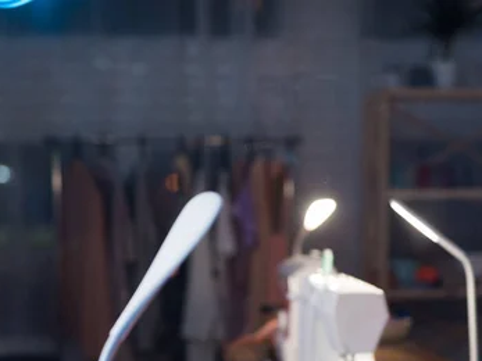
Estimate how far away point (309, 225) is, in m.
2.953
